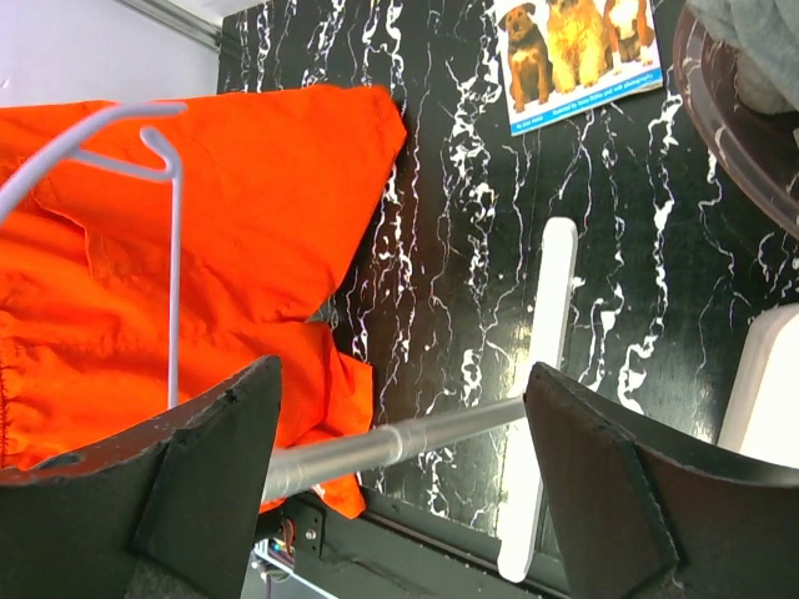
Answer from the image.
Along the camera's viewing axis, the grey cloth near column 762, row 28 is 32.3 cm out.
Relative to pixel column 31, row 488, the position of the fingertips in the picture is higher.
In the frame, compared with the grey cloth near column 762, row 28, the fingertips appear lower.
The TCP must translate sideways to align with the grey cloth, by 24.1 cm to the right.
